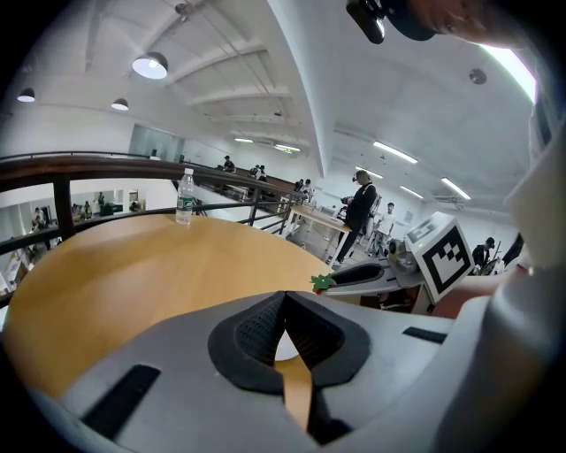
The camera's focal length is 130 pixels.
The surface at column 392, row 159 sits 379.9 centimetres from the camera.
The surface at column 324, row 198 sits 535.9 centimetres from the camera.
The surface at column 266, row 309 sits 7.5 centimetres from the camera.
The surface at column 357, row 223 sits 207.1 centimetres from the camera.
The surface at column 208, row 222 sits 59.5 centimetres from the camera.
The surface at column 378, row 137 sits 312.0 centimetres from the camera.
